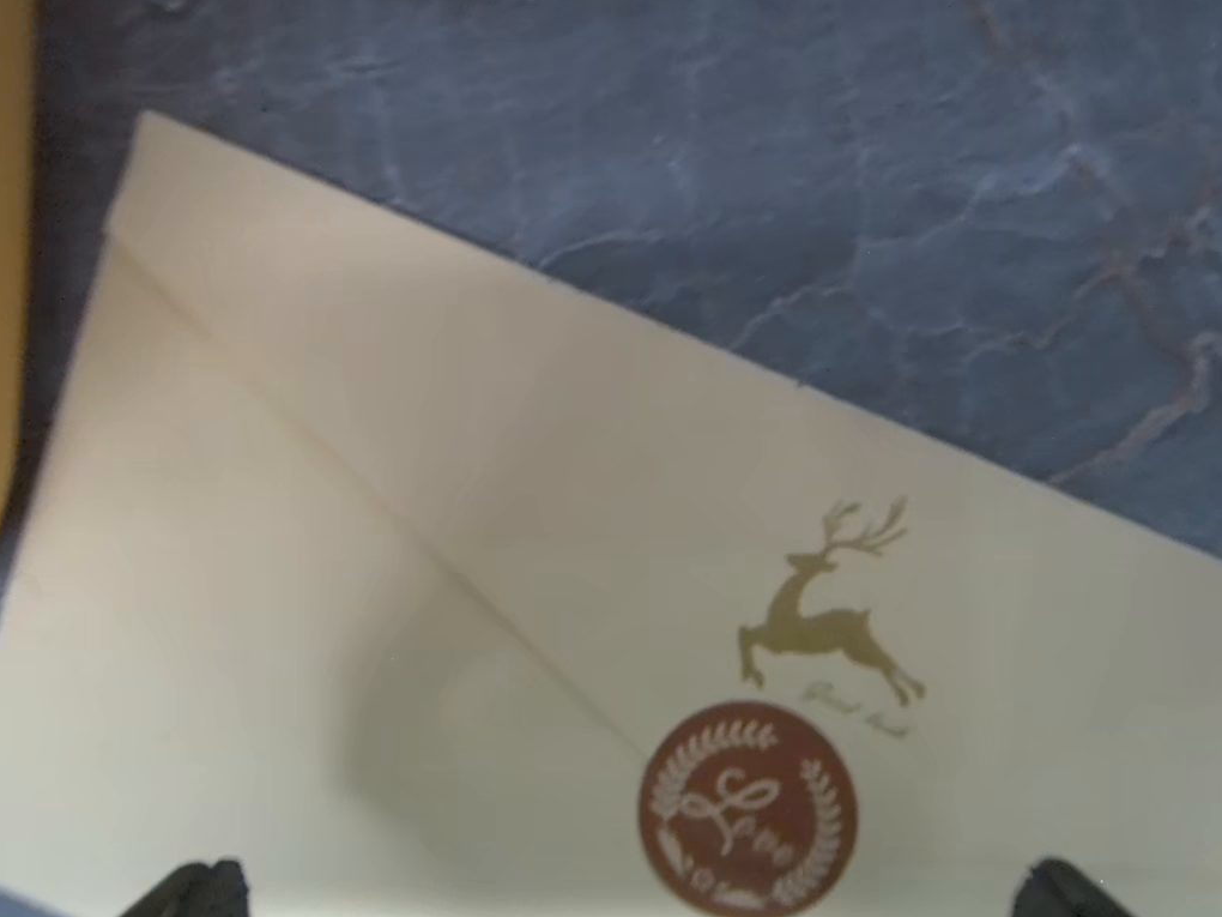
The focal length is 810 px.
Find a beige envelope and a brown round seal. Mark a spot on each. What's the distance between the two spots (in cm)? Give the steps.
Beige envelope: pixel (429, 525), depth ≈ 11.3 cm
Brown round seal: pixel (749, 800), depth ≈ 11.3 cm
Offset in the image plane ≈ 5.7 cm
Depth offset = 11.3 − 11.3 = 0.0 cm
Total distance = √(offset in the image plane² + depth offset²) = √(5.7² + 0.0²) = 5.7 cm
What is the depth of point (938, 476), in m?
0.107
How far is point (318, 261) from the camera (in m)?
0.111
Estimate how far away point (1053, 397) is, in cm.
10.6
